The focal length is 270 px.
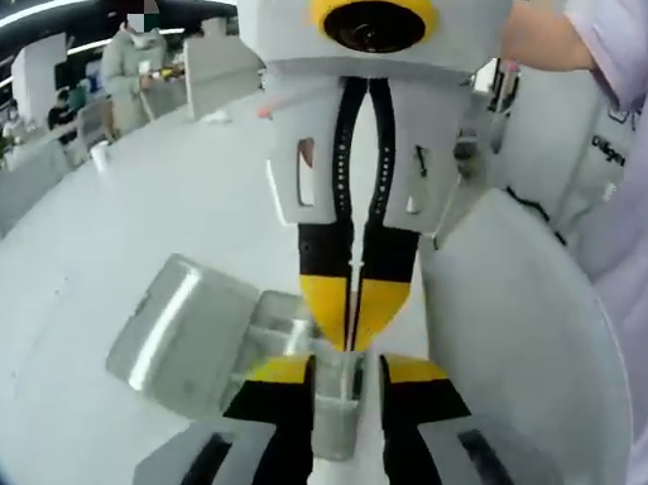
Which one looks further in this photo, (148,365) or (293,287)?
(293,287)

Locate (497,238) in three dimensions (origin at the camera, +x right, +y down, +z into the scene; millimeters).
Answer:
(203, -5, 269)

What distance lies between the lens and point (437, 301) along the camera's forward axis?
34.0 cm

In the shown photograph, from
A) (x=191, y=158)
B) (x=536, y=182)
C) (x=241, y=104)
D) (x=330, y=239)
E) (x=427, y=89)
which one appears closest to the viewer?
(x=427, y=89)

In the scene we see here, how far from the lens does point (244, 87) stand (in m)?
1.350

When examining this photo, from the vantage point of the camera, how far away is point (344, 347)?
131 mm

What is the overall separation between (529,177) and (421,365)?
266.0 cm

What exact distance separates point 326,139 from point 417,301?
0.975 ft

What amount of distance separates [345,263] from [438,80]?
83mm

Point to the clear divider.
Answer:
[334,399]

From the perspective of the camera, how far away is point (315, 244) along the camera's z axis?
113 mm

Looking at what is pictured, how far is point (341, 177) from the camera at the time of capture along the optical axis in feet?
0.352

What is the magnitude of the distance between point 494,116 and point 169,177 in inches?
110.57

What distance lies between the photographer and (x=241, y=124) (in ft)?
3.077

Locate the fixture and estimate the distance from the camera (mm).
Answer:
(265, 332), 249 mm

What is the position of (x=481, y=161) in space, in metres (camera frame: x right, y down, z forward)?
(1.724, -0.901, 2.493)

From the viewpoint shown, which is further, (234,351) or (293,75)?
(234,351)

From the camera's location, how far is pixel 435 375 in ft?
0.276

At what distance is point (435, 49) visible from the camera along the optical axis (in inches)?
2.27
